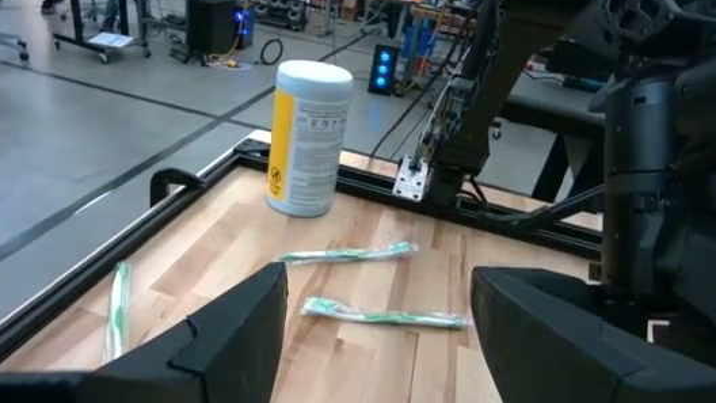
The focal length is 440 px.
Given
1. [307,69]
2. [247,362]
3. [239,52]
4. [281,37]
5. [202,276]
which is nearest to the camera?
[247,362]

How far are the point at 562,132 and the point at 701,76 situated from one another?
879mm

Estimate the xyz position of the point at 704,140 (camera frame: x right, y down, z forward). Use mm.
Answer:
(157, -28, 205)

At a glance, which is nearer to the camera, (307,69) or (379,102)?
(307,69)

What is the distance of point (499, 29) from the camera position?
0.486m

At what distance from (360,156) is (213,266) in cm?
43.4

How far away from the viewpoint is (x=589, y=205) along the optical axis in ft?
2.279

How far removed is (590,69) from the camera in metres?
1.171

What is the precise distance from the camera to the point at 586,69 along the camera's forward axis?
117.7cm

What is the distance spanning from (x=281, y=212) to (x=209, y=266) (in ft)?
0.541

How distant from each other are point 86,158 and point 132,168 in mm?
281

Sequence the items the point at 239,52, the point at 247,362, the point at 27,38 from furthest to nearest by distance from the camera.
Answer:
1. the point at 239,52
2. the point at 27,38
3. the point at 247,362

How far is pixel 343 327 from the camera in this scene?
19.31 inches

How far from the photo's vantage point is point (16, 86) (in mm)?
3080

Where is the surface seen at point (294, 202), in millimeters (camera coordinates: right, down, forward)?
(-96, 2, 661)

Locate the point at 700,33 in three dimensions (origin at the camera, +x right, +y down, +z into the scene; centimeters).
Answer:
(16.1, -7.9, 21.3)

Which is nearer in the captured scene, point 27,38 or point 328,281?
point 328,281

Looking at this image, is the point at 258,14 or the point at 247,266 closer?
the point at 247,266

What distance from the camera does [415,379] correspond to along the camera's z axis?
1.468 ft

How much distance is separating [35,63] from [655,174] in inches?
177.94

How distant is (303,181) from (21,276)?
154.0 cm

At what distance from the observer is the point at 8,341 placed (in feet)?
1.247

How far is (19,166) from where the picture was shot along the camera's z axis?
7.283 feet
